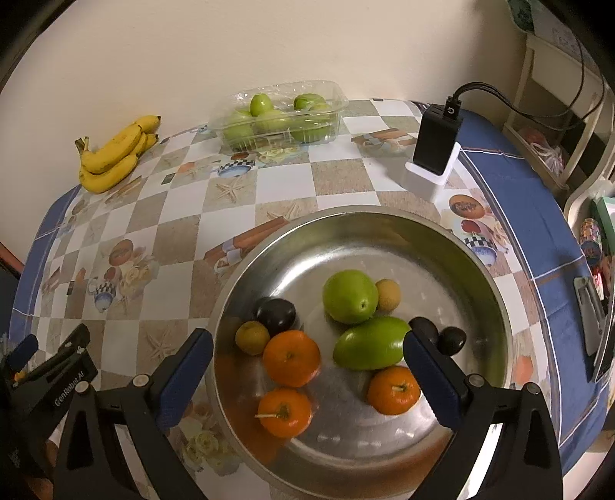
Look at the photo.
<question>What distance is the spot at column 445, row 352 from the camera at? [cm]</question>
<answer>14.9 cm from the camera.</answer>
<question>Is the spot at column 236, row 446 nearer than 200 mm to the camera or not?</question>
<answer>Yes.</answer>
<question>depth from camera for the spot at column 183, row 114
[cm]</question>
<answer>Around 35.2 cm.</answer>
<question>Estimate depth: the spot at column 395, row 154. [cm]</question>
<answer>It's about 27.7 cm away.</answer>
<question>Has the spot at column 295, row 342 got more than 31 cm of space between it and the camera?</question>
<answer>No.</answer>
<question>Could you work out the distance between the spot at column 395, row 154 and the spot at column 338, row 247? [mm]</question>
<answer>Close to 176 mm.</answer>
